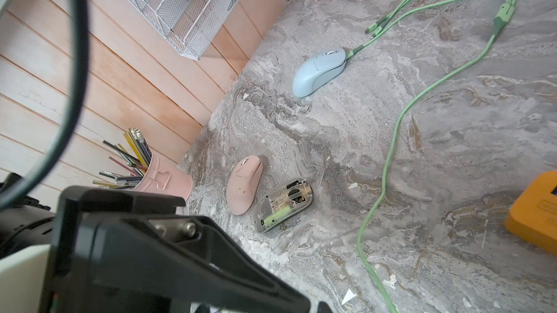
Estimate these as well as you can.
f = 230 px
The light blue wireless mouse at (319, 71) to the pink pencil cup at (160, 178), how far?
A: 2.089 m B: 0.677 m C: 1.189 m D: 0.386 m

D

Between the pink mouse at (244, 184) and the pink pencil cup at (160, 178), what's closest to the camera?
A: the pink mouse B: the pink pencil cup

A

With the gripper opened to 0.076 m, will the light blue wireless mouse at (319, 71) fit between the fingers?
A: Yes B: No

A

